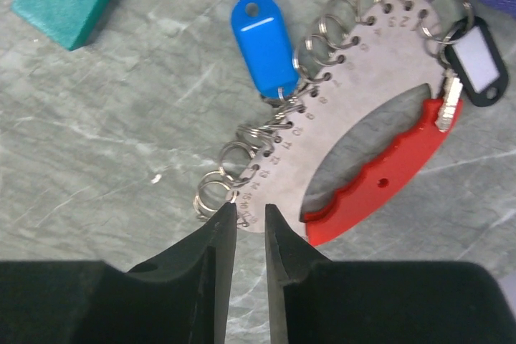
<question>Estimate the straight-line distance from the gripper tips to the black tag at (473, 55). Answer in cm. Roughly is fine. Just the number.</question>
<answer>13</answer>
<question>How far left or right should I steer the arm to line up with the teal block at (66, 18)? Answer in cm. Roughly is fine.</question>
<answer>left 7</answer>
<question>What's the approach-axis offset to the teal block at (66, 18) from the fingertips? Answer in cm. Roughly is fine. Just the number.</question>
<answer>5</answer>
